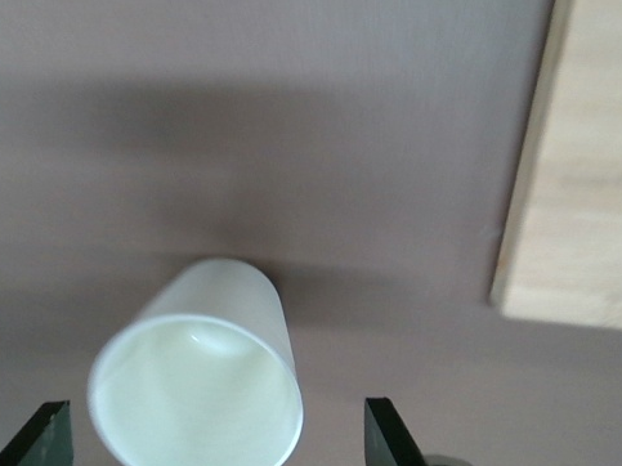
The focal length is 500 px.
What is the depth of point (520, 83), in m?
0.210
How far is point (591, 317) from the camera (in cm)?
22.2
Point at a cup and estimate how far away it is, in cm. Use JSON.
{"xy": [195, 403], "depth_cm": 22.1}
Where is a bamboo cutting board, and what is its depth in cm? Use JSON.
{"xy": [578, 261], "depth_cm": 21.5}
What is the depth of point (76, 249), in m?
0.250
